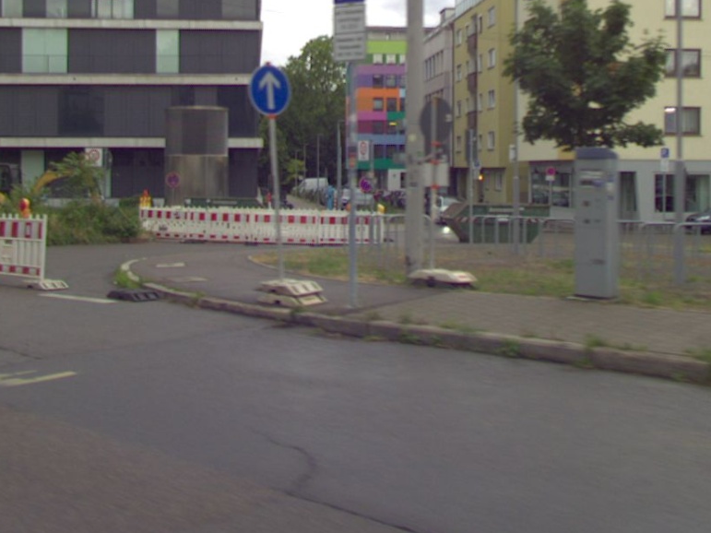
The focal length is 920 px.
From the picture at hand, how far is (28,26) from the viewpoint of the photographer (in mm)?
54525

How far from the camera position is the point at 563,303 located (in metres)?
12.6

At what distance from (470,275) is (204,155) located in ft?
97.9

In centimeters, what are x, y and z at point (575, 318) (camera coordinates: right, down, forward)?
(245, 55, 1051)

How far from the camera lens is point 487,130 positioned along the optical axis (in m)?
63.4

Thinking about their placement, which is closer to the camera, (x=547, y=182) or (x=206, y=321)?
(x=206, y=321)

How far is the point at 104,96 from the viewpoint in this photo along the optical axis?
2085 inches

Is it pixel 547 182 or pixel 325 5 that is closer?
pixel 325 5

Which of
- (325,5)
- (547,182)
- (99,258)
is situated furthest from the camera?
(547,182)

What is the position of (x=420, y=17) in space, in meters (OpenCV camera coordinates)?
(0.90, -3.33, 12.41)

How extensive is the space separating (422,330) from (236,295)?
471 cm

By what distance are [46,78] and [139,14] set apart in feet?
22.6

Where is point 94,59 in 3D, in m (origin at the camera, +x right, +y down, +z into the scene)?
(-16.15, -12.39, 55.20)

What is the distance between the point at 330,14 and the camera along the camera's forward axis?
399 inches

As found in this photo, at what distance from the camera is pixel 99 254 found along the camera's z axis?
2840 cm

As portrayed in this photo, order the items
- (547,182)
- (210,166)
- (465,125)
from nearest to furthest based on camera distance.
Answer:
(210,166) → (547,182) → (465,125)

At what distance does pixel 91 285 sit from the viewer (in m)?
19.2

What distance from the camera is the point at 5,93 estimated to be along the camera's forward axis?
2085 inches

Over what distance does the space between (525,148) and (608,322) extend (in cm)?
908

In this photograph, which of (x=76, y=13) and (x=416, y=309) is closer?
(x=416, y=309)

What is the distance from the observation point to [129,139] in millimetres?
53551

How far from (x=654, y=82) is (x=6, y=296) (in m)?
12.1

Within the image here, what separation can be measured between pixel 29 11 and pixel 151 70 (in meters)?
8.29
